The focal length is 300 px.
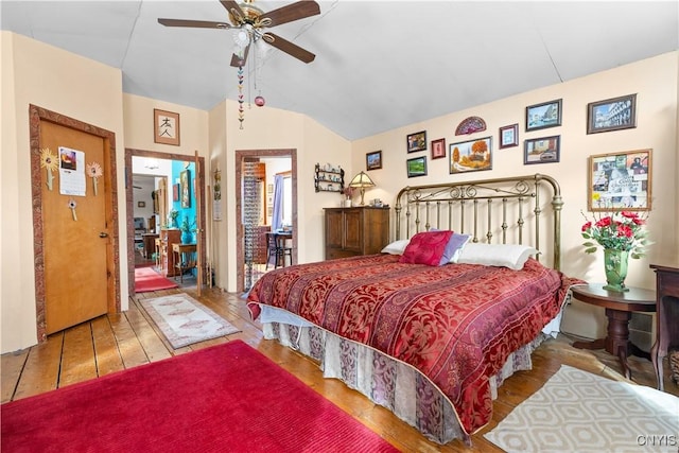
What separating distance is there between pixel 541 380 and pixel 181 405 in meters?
2.23

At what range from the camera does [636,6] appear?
2018mm

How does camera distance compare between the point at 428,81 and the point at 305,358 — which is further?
the point at 428,81

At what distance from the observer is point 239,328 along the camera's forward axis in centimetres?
291

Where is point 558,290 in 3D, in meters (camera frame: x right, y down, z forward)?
(1.69, 0.49, 2.33)

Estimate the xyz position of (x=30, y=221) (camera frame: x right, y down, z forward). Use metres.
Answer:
(-2.59, -0.04, 2.52)

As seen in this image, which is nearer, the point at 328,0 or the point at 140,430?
the point at 140,430

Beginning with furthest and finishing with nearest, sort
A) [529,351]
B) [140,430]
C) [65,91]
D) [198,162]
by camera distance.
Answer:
[198,162] > [65,91] > [529,351] > [140,430]

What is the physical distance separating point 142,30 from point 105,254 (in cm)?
236

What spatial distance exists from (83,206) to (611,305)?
15.2 ft

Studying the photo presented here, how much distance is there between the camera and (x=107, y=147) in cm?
332

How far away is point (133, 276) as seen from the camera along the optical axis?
4.08 m

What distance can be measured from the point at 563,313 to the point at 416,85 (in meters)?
2.66

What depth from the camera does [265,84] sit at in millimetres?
3721

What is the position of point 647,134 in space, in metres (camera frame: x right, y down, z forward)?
(2.38, -0.71, 2.33)

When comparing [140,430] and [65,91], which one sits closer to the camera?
[140,430]

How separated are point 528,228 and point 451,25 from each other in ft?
6.53

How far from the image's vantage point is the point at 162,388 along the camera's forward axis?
1860 millimetres

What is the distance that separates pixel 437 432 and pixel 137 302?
12.6 ft

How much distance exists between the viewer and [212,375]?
202 centimetres

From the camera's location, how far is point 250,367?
2.12 metres

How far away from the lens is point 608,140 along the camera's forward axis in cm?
250

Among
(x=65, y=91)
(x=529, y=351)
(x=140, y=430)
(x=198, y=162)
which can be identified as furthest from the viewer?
(x=198, y=162)
